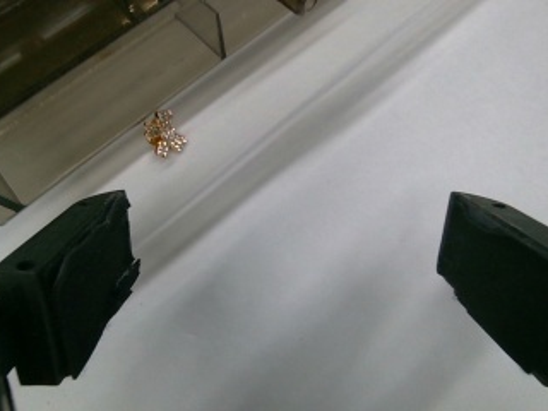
[INFO] the surface at (454, 120) depth estimate (centimeters): 15
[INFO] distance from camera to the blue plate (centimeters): not in the image
[INFO] gold brooch (x, y): (163, 136)
[INFO] the surface at (228, 148) distance from lens (centimeters): 15
